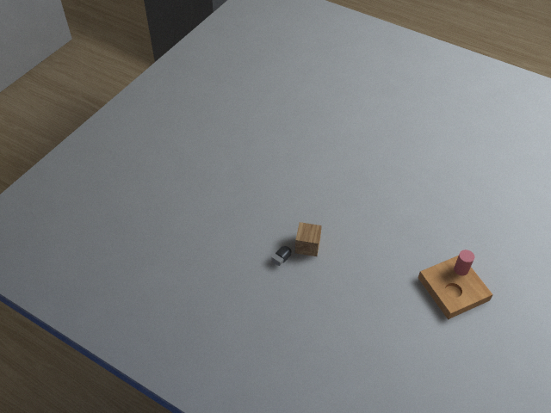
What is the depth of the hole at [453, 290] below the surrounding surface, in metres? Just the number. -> 0.008
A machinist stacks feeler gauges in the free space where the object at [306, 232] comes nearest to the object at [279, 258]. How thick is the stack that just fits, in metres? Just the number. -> 0.006
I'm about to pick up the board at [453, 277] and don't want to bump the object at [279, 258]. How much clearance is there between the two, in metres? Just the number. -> 0.203
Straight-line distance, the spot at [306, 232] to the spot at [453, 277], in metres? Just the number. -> 0.237
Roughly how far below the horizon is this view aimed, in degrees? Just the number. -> 51
